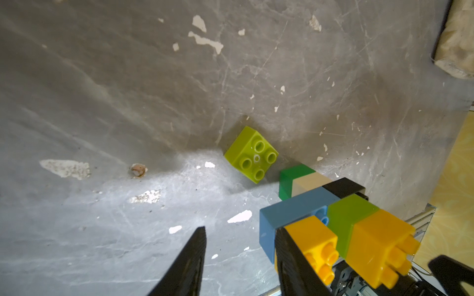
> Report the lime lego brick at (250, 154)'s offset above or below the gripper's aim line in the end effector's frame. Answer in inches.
0.9 in up
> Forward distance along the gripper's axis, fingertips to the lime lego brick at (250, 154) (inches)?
2.0 in
